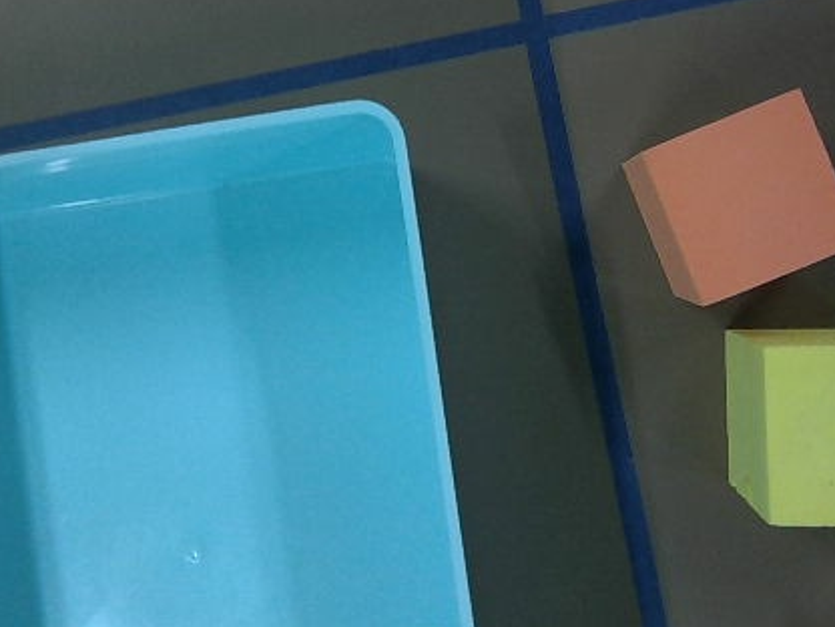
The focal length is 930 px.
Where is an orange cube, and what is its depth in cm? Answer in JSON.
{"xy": [741, 201], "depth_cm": 34.0}
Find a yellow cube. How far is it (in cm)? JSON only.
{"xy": [831, 427], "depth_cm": 33.6}
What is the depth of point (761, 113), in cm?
34.1
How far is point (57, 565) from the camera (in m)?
0.40
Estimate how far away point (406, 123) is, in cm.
40.5
